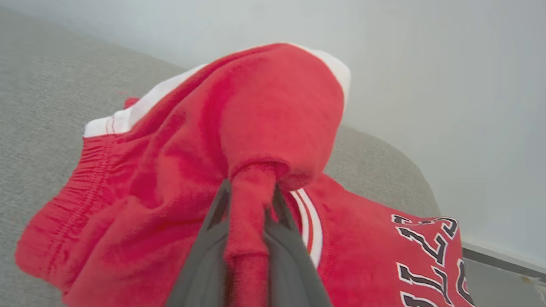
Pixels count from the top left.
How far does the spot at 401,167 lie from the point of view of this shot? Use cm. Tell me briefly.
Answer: Close to 36.2 cm.
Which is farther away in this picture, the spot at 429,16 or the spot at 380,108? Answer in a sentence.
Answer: The spot at 380,108 lies farther out.
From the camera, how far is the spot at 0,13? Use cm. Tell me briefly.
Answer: Estimated at 31.0 cm.
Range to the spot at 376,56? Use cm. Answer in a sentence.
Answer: It's 44.8 cm away.
